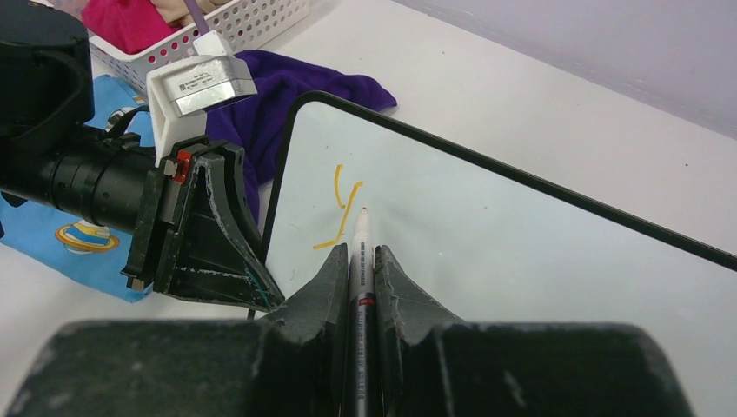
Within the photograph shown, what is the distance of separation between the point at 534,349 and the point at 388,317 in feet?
0.162

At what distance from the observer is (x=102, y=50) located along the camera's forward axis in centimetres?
39.3

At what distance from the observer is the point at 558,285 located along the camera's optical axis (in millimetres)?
186

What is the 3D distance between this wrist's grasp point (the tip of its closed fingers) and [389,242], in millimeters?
74

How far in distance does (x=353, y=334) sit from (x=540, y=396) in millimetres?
75

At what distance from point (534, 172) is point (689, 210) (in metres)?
0.171

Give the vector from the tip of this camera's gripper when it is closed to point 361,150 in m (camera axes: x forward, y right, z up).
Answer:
(0.063, -0.002, 0.050)

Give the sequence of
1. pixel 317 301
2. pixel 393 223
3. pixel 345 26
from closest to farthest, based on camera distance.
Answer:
pixel 317 301, pixel 393 223, pixel 345 26

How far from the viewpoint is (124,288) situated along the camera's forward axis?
0.328m

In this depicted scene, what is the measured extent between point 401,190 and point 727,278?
0.481ft

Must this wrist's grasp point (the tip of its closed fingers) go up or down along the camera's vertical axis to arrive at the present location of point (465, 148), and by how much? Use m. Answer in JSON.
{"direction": "up", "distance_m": 0.047}

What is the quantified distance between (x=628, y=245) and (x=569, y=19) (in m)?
0.443

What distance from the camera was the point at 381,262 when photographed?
0.123 metres

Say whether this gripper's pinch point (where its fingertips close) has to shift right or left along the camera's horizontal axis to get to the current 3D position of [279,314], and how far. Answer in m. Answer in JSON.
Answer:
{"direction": "left", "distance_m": 0.018}

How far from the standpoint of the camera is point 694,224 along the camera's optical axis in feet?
1.317

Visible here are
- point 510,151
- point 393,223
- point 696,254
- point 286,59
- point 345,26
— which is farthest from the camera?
point 345,26

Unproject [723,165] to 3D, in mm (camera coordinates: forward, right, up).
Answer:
(446, 427, 53)

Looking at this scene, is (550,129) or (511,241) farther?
(550,129)

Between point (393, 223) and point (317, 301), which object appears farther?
point (393, 223)

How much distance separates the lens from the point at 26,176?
0.217 m

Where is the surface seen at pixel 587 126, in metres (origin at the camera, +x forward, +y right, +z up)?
(0.471, 0.278, 0.105)

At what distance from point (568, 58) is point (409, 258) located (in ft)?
1.534

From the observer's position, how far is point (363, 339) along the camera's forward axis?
3.86 inches

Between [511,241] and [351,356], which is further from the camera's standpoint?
[511,241]

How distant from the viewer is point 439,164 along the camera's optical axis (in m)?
0.195

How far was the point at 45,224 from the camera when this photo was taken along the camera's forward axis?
35.4 cm

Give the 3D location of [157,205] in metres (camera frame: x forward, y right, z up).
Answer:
(0.213, -0.119, 0.002)
